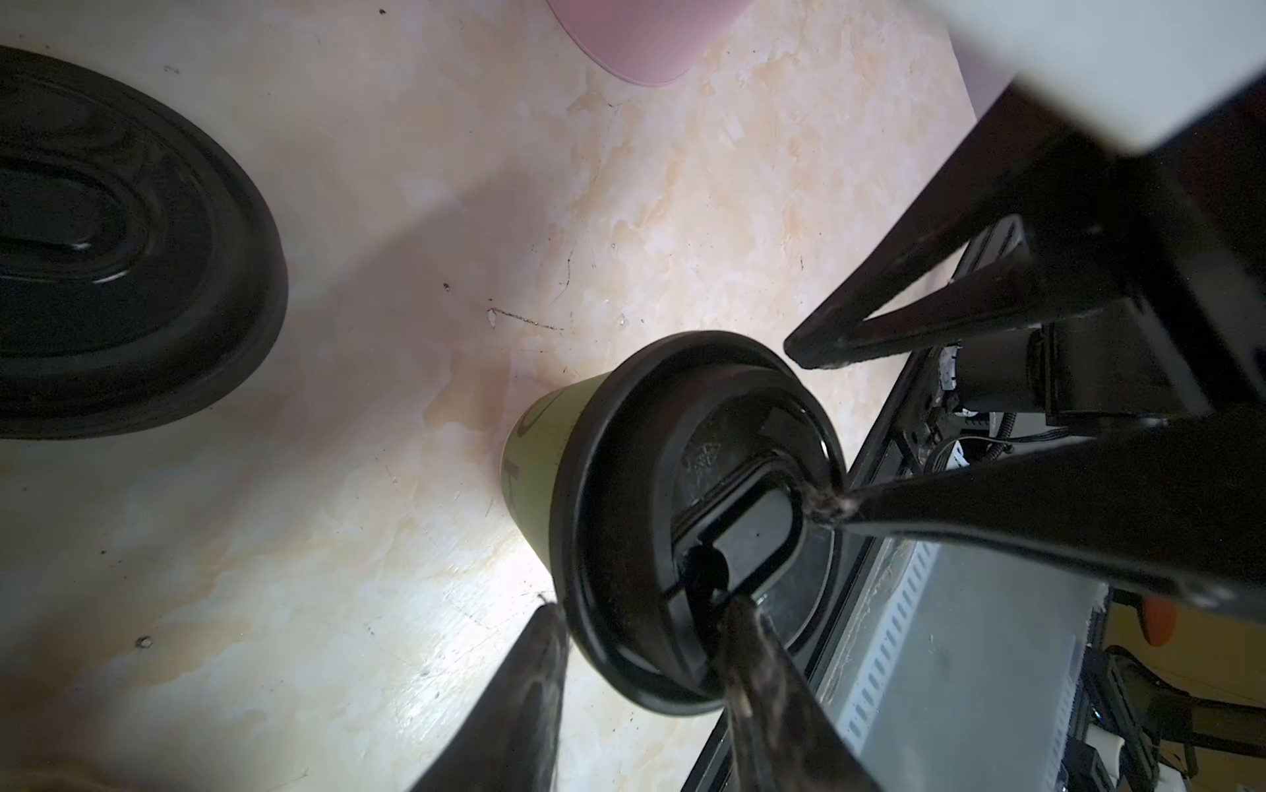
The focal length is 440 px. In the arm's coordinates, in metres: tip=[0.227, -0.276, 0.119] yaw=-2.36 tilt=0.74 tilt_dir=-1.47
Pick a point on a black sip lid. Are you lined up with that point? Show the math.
Black sip lid: pixel (684, 513)
Where the gripper would land if it went straight down: (636, 633)
Offset right in the image ~ 0.007 m
Offset up in the image ~ 0.024 m
Image right, in the arm's axes = (cos(yaw), sin(yaw)) = (cos(-2.36), sin(-2.36)) = (-0.710, -0.704)
Image up, in the arm's axes = (-sin(yaw), cos(yaw)) = (0.704, -0.710)
Move = offset right * image right + offset up * image up = 0.007 * (-0.710, -0.704) + 0.024 * (0.704, -0.710) = (0.012, -0.022) m
New position = tip + move = (0.227, -0.276) + (0.012, -0.022) = (0.239, -0.298) m
Distance to move = sqrt(0.012**2 + (-0.022)**2) = 0.025 m
Lined up (within 0.02 m)? 0.025 >= 0.02, so no
